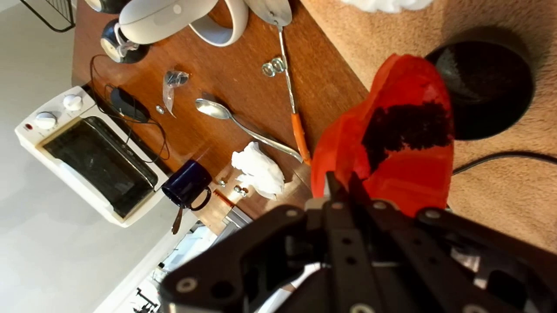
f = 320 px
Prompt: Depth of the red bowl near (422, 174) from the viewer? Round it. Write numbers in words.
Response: Twenty-one centimetres

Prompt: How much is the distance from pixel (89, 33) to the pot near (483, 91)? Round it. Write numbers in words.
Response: Seventy-two centimetres

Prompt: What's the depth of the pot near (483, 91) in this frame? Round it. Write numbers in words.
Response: Twenty-six centimetres

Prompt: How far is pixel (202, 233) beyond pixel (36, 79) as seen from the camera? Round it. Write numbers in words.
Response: Ninety-eight centimetres

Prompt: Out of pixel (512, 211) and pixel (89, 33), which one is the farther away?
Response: Pixel (89, 33)

